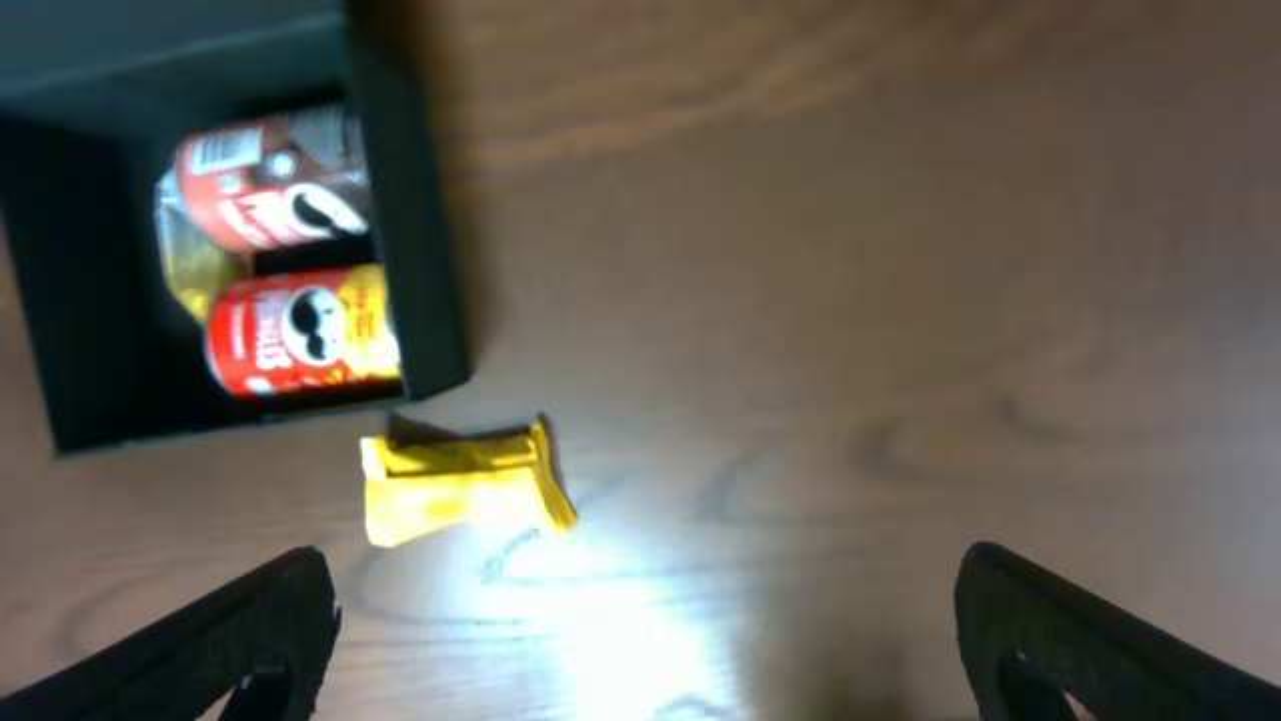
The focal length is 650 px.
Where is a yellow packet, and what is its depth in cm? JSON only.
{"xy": [443, 483], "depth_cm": 36.0}
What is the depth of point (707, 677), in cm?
39.1
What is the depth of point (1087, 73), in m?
0.337
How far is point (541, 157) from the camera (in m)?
0.369
